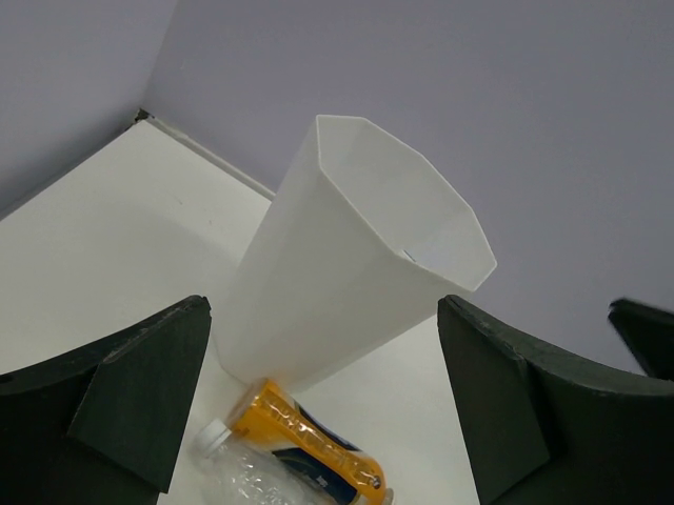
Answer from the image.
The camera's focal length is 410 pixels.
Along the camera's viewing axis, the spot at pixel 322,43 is 61 cm out.
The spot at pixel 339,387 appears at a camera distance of 56 cm.
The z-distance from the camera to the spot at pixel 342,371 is 59 cm.
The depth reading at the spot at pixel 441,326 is 15 cm.
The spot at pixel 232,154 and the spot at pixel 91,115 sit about 24 cm from each other.
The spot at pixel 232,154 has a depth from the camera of 74 cm.
